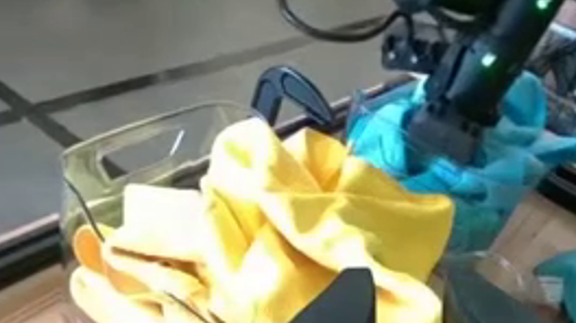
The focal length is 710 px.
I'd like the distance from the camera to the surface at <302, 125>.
72.5 centimetres
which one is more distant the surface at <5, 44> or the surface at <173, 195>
the surface at <5, 44>
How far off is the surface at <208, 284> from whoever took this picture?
36.5 centimetres
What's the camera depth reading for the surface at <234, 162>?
43.2 centimetres
